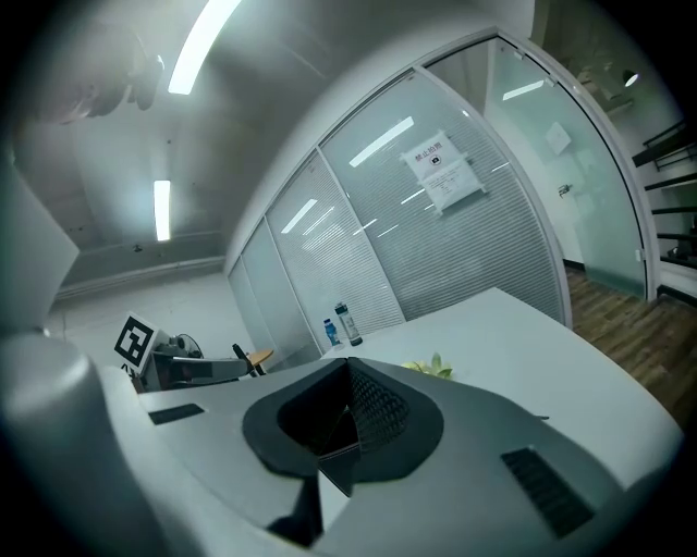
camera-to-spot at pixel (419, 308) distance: 111.6 centimetres
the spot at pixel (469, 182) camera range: 77.5 centimetres
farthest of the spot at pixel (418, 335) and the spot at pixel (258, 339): the spot at pixel (258, 339)
